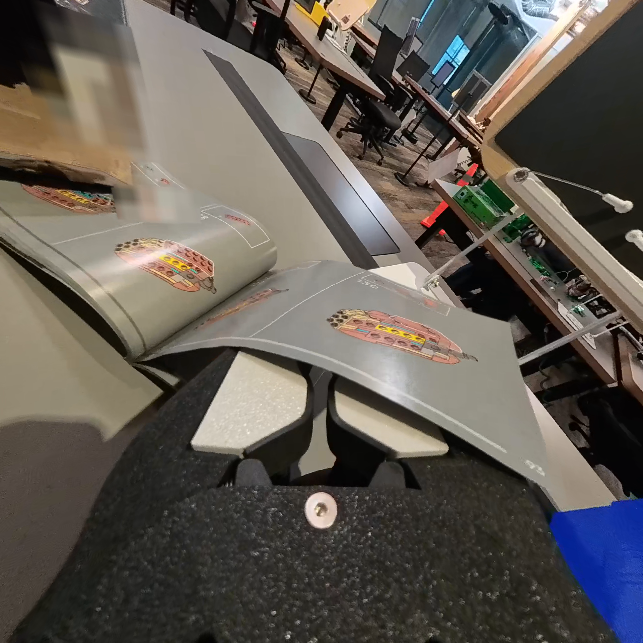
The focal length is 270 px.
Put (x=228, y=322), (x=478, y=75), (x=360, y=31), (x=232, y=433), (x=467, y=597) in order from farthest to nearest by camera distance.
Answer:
(x=360, y=31)
(x=478, y=75)
(x=228, y=322)
(x=232, y=433)
(x=467, y=597)

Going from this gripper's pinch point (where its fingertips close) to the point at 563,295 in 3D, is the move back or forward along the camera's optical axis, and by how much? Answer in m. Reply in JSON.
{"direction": "forward", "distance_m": 1.321}

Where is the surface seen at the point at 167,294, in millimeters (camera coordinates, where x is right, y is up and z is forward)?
(-88, 15, 154)

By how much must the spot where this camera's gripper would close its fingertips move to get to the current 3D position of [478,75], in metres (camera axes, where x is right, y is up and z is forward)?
(1.638, 2.560, 2.676)

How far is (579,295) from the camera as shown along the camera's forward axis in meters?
1.562

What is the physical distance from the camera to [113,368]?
149 mm

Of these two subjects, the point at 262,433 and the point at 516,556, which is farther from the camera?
the point at 262,433

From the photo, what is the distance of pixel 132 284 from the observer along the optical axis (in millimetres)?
145

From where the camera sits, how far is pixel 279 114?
0.460 m

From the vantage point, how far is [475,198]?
1323 millimetres

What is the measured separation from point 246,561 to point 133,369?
0.146 m

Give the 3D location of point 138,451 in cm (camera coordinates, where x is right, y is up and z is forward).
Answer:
(-4.3, -3.0, 6.3)

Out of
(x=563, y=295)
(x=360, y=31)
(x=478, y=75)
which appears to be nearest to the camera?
(x=563, y=295)

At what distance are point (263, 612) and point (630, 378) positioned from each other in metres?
1.674

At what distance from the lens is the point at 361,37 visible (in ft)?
13.128

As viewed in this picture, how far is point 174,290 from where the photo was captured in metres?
0.158

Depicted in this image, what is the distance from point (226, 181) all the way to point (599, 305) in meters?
2.073

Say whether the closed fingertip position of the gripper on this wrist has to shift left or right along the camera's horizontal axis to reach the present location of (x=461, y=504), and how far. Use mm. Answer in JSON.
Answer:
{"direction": "right", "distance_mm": 29}

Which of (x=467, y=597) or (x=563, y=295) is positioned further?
(x=563, y=295)

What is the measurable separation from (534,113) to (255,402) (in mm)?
389

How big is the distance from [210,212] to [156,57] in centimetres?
31.9

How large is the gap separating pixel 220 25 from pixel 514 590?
2.431 metres

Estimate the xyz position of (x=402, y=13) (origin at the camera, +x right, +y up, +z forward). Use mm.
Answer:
(1423, 5391, 4728)

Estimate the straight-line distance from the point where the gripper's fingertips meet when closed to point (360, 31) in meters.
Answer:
5.735

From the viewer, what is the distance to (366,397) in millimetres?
79

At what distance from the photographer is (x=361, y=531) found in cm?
4.7

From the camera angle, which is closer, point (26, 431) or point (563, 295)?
point (26, 431)
